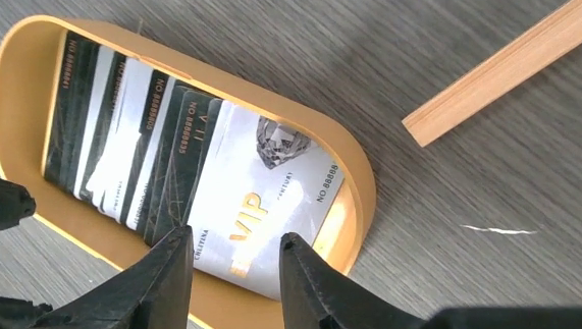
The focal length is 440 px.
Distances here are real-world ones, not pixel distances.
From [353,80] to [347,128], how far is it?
0.066 feet

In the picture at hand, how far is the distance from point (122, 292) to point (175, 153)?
0.392 ft

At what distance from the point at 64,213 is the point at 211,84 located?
116mm

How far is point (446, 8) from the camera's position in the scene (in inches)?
6.72

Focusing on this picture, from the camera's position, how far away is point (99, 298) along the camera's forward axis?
0.272 feet

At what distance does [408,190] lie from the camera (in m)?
0.191

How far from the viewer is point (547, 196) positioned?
0.569 ft

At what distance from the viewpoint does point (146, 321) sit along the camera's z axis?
72 millimetres

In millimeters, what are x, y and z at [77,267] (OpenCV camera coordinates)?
(-139, 67, 272)

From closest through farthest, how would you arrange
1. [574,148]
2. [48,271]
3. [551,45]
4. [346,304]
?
[346,304] < [551,45] < [574,148] < [48,271]

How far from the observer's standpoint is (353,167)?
0.159m

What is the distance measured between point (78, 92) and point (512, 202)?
0.199 metres

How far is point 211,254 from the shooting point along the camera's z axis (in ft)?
0.682

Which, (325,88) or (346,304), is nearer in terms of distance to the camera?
(346,304)

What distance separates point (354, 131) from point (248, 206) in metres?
0.056

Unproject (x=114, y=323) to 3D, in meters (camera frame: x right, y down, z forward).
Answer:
(-0.028, 0.026, 0.067)

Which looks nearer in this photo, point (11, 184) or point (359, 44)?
point (11, 184)

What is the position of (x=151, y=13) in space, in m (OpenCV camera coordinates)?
(-0.069, -0.074, 0.213)

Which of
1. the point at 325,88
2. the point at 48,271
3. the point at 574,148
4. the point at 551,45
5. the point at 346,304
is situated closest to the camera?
the point at 346,304

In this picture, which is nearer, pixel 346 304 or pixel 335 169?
pixel 346 304

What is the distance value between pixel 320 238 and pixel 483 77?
0.092 m

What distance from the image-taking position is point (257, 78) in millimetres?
202

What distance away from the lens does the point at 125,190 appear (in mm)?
214
